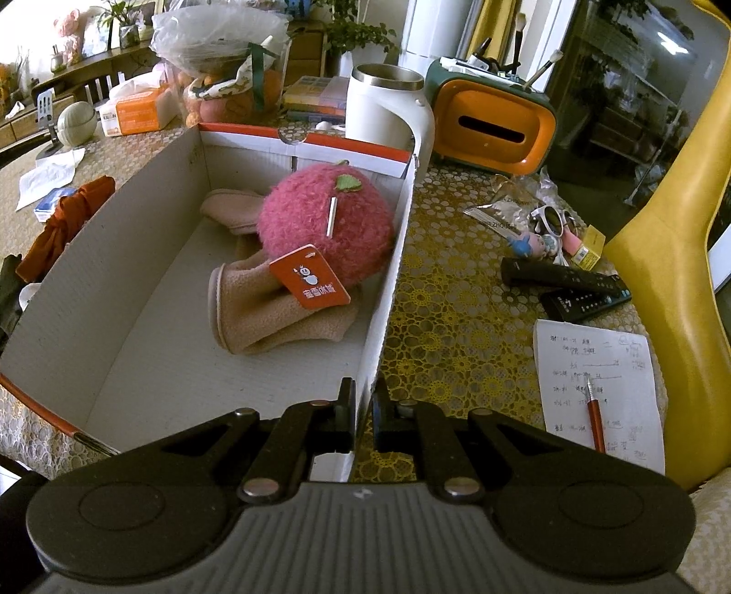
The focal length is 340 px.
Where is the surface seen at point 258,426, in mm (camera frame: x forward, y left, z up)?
(82, 27, -31)

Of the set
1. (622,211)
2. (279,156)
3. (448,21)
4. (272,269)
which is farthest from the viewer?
(622,211)

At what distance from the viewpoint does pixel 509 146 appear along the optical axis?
429 millimetres

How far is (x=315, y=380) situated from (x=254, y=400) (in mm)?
49

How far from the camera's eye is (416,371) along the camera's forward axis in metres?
0.28

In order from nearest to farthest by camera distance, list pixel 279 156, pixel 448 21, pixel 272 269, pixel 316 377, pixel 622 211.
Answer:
pixel 272 269 → pixel 316 377 → pixel 279 156 → pixel 448 21 → pixel 622 211

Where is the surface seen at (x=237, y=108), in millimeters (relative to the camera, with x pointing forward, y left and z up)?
(439, 194, 304)

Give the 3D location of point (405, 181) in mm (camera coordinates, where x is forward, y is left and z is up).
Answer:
(274, -36, 104)

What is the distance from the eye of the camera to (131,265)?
234mm

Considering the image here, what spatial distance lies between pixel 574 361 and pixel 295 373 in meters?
0.27

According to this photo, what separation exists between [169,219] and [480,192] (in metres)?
0.40

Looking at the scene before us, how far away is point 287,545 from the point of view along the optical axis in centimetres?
3.9

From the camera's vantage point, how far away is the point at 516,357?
0.29 meters

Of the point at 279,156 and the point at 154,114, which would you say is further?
the point at 154,114

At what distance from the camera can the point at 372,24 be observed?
1325 millimetres

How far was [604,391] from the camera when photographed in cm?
27.9

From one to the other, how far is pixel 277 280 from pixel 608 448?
0.34 meters

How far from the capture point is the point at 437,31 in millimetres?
1197

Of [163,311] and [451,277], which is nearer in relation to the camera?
[163,311]

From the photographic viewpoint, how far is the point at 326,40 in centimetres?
125.0

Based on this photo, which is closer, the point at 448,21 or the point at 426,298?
the point at 426,298

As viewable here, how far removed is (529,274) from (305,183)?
0.799 feet

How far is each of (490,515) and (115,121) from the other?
2.300ft
